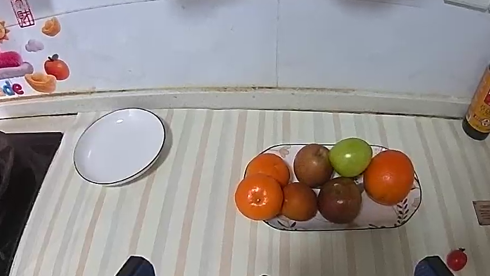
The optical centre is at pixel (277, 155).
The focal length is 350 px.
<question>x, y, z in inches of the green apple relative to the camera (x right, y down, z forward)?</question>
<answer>(3.7, -0.3, 18.4)</answer>
